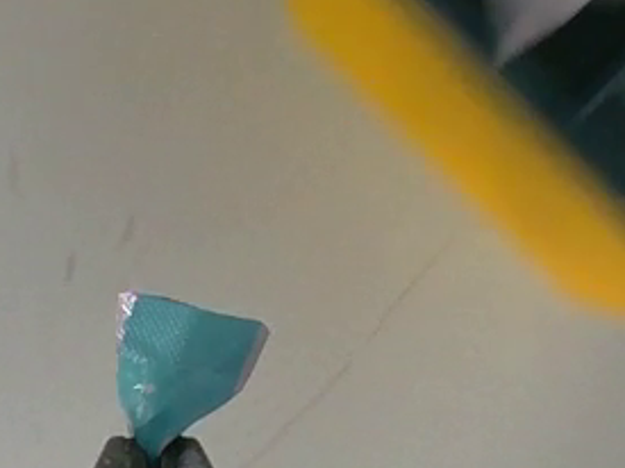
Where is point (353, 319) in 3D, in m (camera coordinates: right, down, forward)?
(0.012, 0.027, 0.312)

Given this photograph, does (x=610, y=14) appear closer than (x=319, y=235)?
Yes

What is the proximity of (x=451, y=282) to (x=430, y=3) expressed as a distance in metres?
0.144

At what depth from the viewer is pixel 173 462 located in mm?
124

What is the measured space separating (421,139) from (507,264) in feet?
0.156

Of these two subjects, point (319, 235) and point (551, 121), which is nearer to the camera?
point (551, 121)

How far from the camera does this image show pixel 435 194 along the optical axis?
0.314 metres

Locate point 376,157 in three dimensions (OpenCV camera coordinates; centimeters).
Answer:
(1.8, -2.3, 31.3)

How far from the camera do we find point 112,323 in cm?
30.5

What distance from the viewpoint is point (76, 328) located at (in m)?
0.304

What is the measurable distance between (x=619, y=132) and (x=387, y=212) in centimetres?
12.0

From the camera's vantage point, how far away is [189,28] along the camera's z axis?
1.007 feet

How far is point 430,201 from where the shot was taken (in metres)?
0.314

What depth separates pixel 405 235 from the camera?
314 millimetres

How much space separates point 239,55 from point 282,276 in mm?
69

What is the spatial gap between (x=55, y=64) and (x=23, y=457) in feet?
0.412

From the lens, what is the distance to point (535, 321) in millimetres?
318

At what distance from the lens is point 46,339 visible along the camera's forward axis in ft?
0.994

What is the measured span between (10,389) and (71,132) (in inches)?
3.31

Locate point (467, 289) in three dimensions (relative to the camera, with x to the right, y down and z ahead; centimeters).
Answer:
(4.7, 1.8, 31.6)
